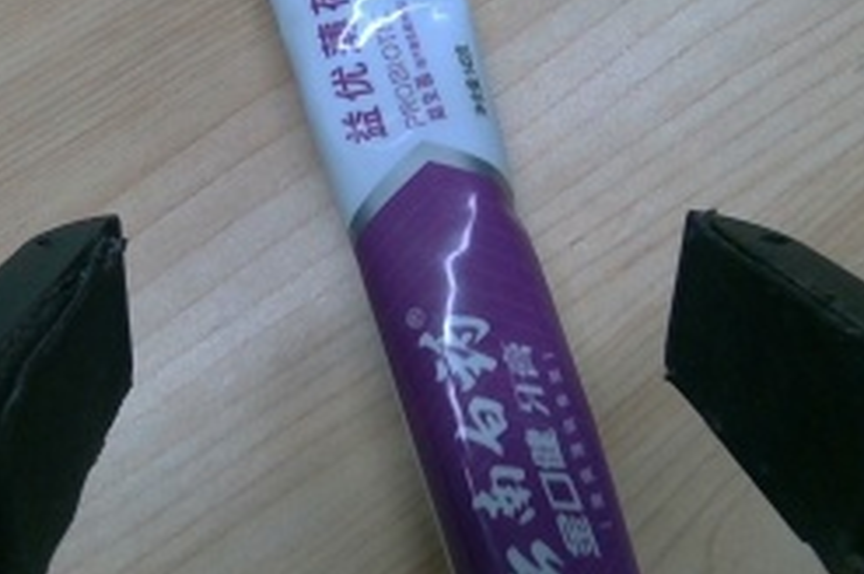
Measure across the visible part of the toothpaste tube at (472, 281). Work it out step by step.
Physical size: about 3.2 cm
Endpoints: (375, 309), (536, 263)
Size in the image = sqrt((536 - 375)^2 + (309 - 263)^2) = 167 px
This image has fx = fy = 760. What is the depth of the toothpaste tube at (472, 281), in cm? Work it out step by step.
Depth = focal length * physical size / size in the image = 760 * 3.2 / 167 = 14.6 cm
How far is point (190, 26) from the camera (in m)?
0.18
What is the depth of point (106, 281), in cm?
9.0
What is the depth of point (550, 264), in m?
0.16
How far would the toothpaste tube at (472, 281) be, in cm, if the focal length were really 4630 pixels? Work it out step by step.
Depth = focal length * physical size / size in the image = 4630 * 3.2 / 167 = 88.7 cm
